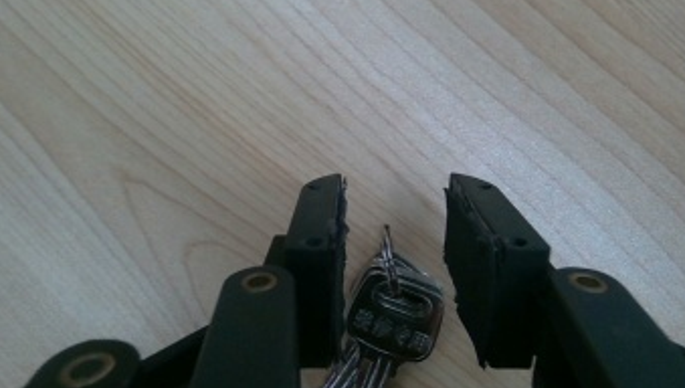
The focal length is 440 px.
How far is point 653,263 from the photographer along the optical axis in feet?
0.397

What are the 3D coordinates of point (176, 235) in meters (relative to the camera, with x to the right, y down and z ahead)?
(-0.049, 0.012, 0.131)

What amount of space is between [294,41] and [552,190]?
88 mm

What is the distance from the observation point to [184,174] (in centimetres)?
13.2

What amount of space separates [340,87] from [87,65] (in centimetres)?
7.8

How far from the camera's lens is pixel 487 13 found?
128 mm

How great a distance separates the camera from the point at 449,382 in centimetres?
12.4

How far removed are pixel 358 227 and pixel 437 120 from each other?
39mm

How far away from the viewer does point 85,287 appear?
0.133 m

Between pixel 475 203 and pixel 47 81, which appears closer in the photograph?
pixel 475 203

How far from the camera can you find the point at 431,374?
124 millimetres

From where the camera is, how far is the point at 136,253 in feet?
0.433

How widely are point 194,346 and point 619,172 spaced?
0.120 m

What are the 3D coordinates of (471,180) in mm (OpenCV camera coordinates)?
(28, -3, 94)

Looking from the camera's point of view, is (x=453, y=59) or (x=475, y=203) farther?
(x=453, y=59)

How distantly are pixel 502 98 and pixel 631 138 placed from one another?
0.039 m

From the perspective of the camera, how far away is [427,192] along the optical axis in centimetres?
12.7

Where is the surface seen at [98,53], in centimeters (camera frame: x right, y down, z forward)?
(-7.5, -4.3, 13.6)

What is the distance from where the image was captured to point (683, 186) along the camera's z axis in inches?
4.78

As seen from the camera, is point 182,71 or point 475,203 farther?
point 182,71

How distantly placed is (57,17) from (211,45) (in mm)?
50
